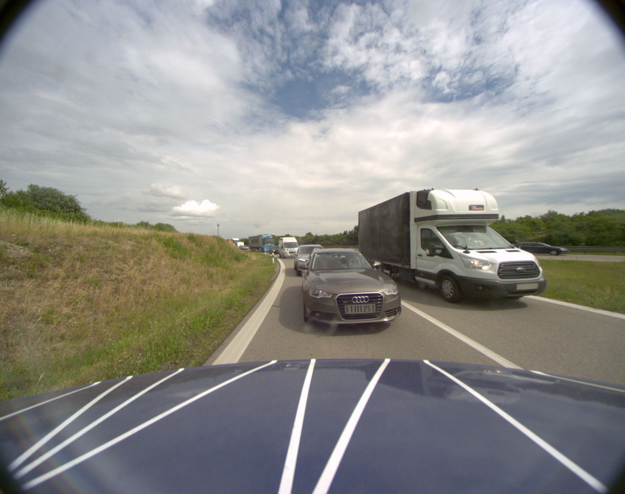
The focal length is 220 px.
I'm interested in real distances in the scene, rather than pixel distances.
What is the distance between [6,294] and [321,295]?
6.78 meters

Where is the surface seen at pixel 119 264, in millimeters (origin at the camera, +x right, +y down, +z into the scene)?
(-7266, 575, 8197)

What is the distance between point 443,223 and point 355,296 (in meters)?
4.18

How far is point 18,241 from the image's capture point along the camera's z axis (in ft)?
20.7

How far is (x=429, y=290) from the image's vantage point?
6.37 meters

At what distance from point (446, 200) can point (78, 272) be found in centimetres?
1113

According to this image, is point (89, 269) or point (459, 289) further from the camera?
point (89, 269)

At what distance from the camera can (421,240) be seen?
258 inches

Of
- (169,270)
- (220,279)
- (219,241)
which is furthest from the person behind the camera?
(219,241)

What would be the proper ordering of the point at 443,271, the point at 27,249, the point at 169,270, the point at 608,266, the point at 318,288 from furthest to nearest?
the point at 608,266 → the point at 169,270 → the point at 27,249 → the point at 443,271 → the point at 318,288

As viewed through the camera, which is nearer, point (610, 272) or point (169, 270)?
point (169, 270)

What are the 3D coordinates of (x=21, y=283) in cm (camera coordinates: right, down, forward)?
(-684, 80, 514)

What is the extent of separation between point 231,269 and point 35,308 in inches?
410

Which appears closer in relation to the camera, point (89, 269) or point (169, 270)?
point (89, 269)

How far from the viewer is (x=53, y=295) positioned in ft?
17.6

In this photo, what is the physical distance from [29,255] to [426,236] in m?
11.1

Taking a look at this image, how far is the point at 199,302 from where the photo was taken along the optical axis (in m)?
8.29

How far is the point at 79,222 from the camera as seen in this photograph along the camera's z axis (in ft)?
86.7

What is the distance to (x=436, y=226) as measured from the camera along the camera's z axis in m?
6.27

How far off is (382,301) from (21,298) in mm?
7644

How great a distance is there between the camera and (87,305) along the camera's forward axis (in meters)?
5.70

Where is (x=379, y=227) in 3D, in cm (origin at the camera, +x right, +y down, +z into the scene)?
(264, -90, 878)

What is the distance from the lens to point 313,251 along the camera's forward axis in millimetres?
14637
